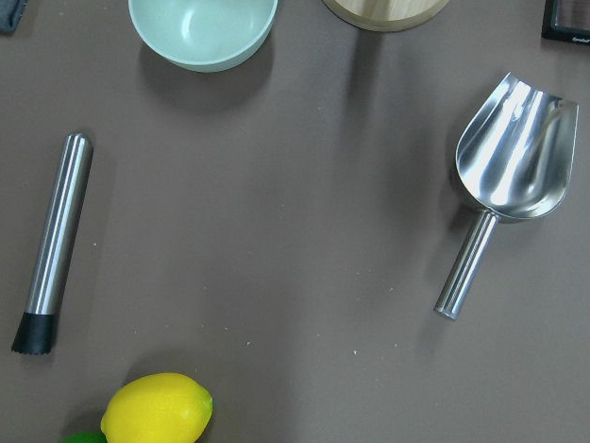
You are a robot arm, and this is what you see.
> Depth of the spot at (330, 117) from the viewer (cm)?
42.4cm
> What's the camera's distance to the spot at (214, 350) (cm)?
40.1cm
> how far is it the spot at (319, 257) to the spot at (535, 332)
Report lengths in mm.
204mm
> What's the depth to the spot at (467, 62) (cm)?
42.4cm
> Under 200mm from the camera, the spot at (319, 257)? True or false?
False
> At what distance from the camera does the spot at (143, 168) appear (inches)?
16.8in
